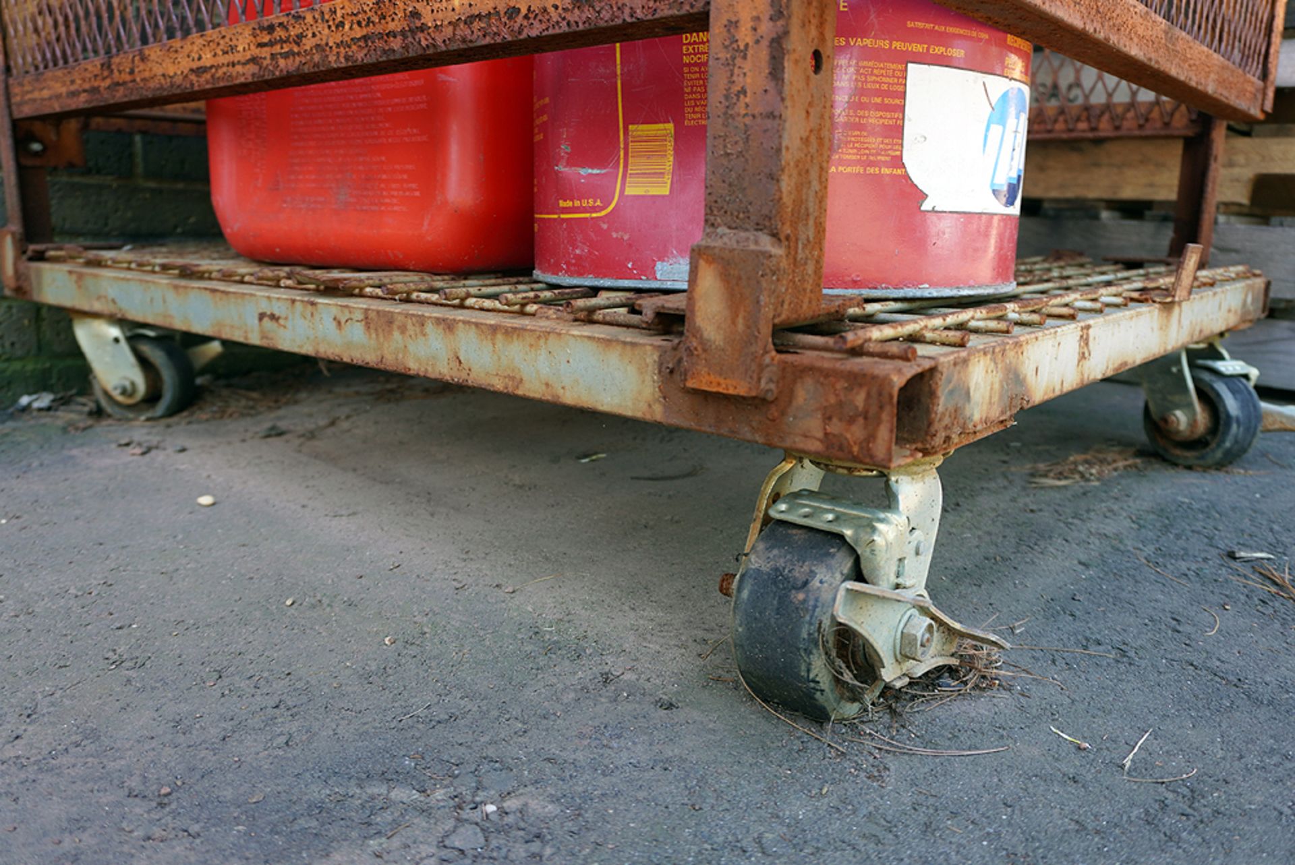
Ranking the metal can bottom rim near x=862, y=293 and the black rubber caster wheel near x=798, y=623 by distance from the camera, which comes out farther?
Farther: the metal can bottom rim
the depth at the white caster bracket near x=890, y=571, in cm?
Maybe 63.0 centimeters.
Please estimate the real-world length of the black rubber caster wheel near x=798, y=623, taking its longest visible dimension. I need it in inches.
Approximately 3.8 inches.
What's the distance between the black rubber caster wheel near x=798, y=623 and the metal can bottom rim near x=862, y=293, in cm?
Close to 22.1 centimeters.
